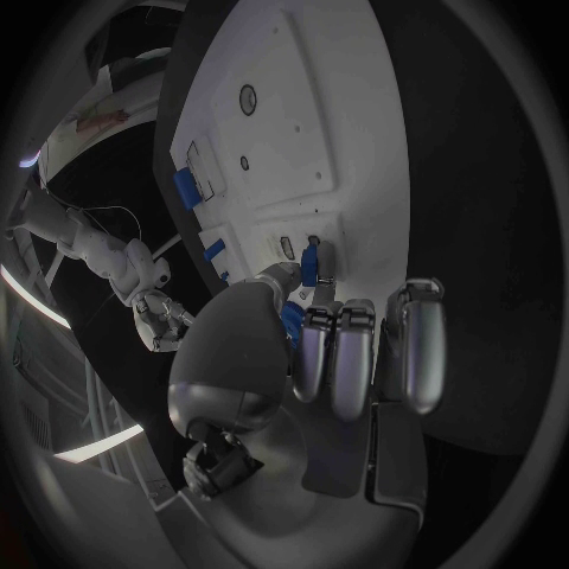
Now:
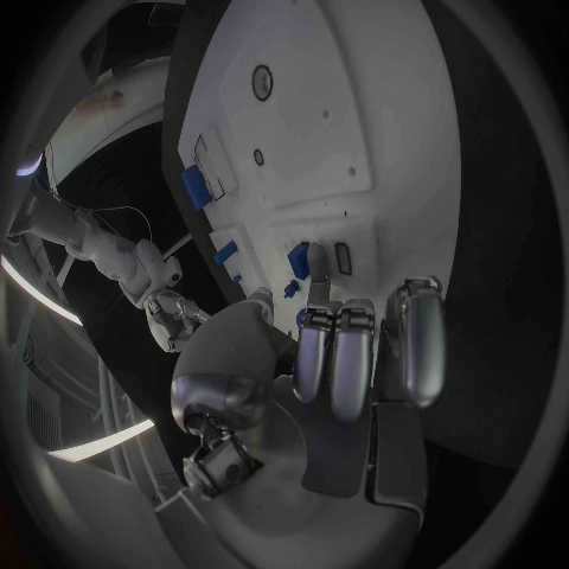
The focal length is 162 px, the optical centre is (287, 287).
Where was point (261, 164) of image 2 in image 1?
[246, 169]
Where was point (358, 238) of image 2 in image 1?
[326, 231]
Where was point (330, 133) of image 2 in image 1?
[301, 144]
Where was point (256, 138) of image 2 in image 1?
[242, 145]
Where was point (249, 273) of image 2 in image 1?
[236, 269]
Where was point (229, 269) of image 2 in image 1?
[217, 267]
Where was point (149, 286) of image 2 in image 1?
[138, 285]
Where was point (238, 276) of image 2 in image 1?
[226, 273]
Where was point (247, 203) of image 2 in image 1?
[234, 203]
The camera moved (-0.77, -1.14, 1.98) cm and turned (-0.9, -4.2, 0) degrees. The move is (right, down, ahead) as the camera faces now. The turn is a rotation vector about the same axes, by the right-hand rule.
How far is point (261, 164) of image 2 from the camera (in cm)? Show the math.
Same point in image 1: (246, 169)
Lens distortion: too large to triangulate
Estimated depth ≈ 12.5 cm
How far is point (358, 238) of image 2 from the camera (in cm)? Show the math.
Same point in image 1: (326, 231)
Lens distortion: too large to triangulate
Estimated depth ≈ 10.2 cm
